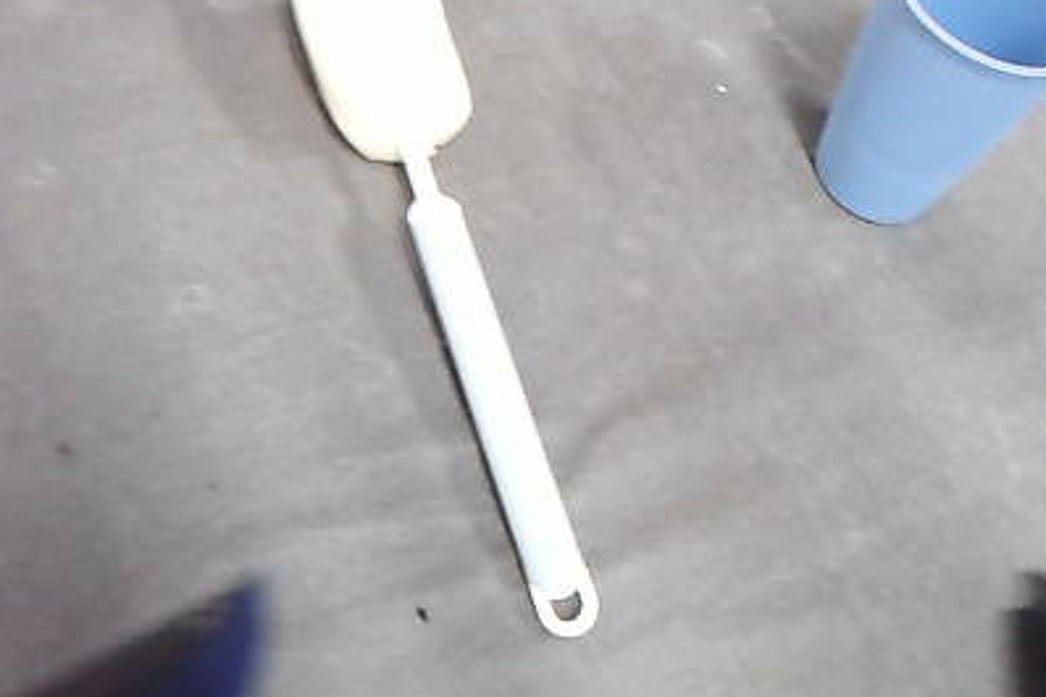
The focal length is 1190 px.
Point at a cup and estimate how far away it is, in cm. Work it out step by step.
Position in the image: (981, 17)
Opposite edges: (876, 3), (1000, 135)
Size in the image = √((1000 − 876)² + (135 − 3)²) = 181 px
Actual size ≈ 6.9 cm
Depth = focal length × actual size / size in the image = 1190 × 6.9 / 181 = 45.4 cm
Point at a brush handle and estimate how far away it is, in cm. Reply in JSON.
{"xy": [555, 572], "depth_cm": 38.4}
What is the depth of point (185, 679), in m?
0.112
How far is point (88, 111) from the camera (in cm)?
44.1
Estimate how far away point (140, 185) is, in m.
0.431
